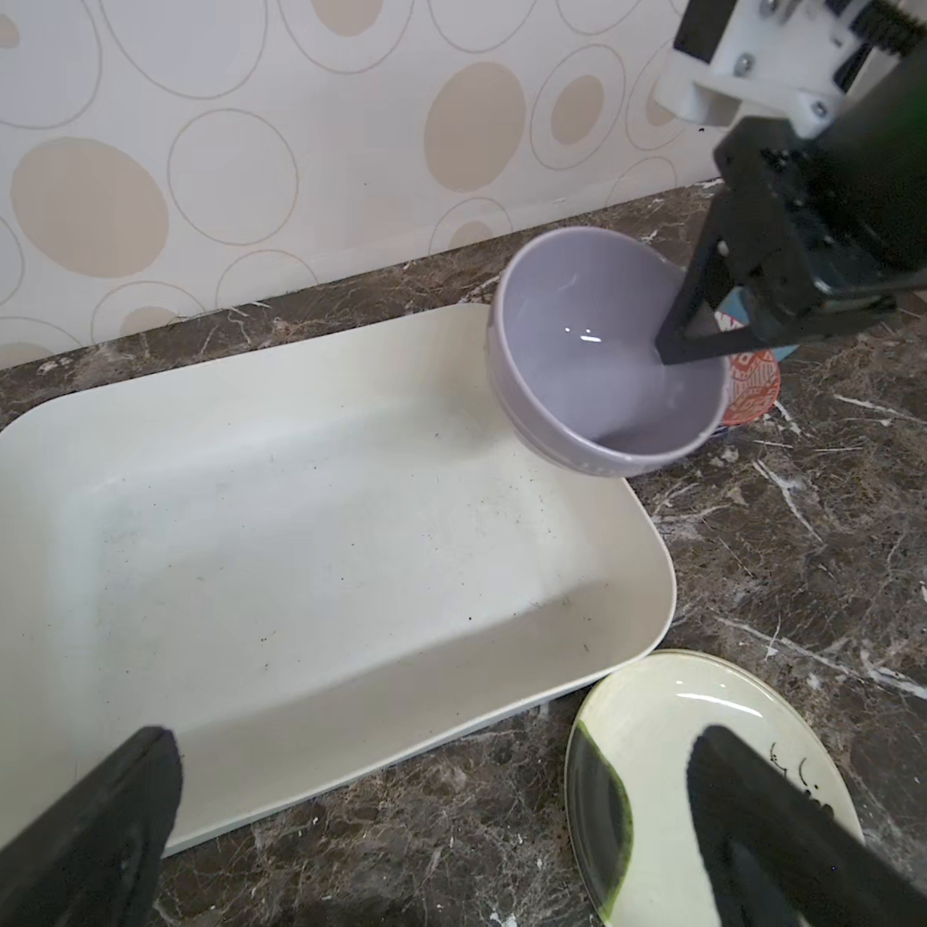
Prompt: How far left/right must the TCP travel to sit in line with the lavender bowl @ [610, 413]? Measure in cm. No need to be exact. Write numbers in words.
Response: Ten centimetres right

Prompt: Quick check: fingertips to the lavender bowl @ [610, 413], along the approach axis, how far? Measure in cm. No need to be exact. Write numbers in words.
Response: Twenty-one centimetres

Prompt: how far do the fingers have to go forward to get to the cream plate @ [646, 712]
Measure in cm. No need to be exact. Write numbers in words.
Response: Fifteen centimetres

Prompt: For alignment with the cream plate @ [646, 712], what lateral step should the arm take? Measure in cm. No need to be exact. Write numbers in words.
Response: Twelve centimetres right

